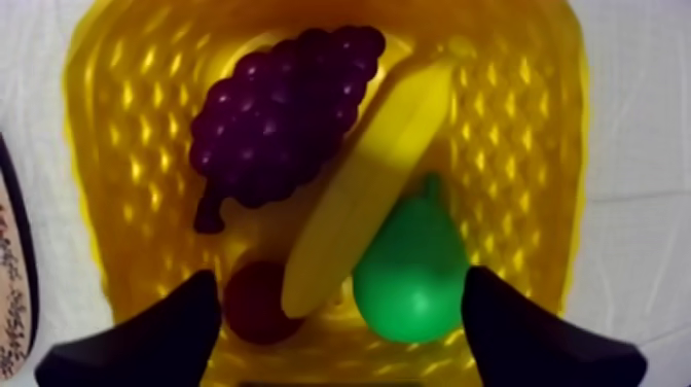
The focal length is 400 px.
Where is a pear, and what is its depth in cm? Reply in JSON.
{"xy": [411, 279], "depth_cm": 18.7}
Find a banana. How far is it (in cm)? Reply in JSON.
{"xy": [360, 196], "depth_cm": 18.7}
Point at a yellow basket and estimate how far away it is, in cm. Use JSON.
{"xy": [102, 154], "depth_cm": 11.4}
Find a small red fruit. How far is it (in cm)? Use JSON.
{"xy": [258, 305], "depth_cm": 19.9}
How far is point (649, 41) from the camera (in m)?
0.232
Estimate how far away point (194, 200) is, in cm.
18.1
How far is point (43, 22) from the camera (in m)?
0.175
